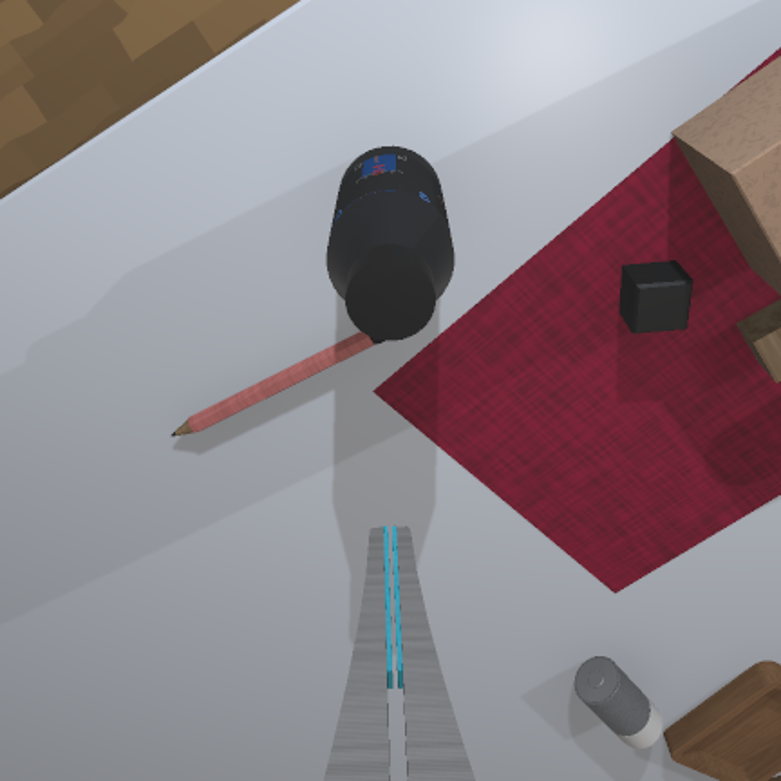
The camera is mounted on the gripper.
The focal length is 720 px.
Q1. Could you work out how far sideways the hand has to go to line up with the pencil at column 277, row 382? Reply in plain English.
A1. To be in line with the pencil at column 277, row 382, the fingertips should slide 5.3 centimeters left.

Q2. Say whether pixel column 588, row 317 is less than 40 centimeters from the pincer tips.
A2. yes

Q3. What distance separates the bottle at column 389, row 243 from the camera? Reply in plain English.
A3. Measured from the camera, the bottle at column 389, row 243 is 24.4 centimeters away.

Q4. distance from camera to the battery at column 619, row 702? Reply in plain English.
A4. The depth at the battery at column 619, row 702 is 46.4 centimeters.

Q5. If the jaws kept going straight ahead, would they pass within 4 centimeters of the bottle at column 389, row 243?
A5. yes

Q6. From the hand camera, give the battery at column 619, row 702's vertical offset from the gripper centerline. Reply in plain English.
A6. In the gripper's frame, the battery at column 619, row 702's up/down displacement from the approach line is 31.6 centimeters down.

